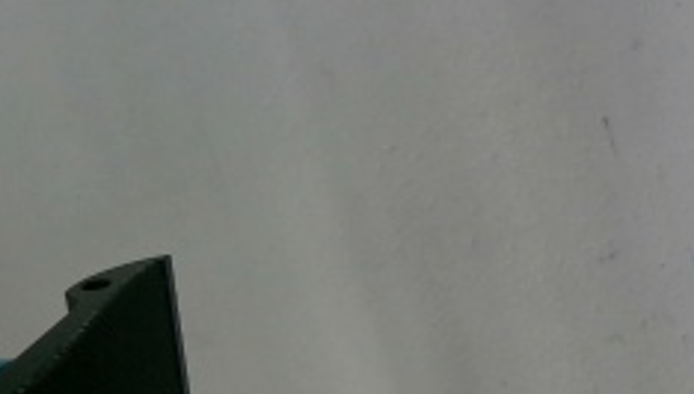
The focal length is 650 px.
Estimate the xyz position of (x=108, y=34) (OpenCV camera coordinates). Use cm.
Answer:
(-7.6, -5.2, 22.1)

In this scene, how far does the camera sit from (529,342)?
210 mm

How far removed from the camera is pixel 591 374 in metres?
0.209

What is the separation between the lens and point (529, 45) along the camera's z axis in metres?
0.211

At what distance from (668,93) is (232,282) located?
0.159 metres

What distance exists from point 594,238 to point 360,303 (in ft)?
0.268

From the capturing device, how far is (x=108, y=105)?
221 mm

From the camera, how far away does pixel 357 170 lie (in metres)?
0.215

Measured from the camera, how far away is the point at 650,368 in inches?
8.16

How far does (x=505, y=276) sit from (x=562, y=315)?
0.023 meters

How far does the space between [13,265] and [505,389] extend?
16.9cm

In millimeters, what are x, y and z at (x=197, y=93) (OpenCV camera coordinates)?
(-48, -33, 219)

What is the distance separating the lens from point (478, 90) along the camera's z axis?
0.697 feet

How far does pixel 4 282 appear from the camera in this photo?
22.3 centimetres

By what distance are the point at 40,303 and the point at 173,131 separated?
0.073m

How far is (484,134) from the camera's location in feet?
0.696

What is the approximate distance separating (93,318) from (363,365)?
148 millimetres

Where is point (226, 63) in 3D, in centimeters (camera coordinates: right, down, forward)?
(-3.8, -4.3, 21.8)
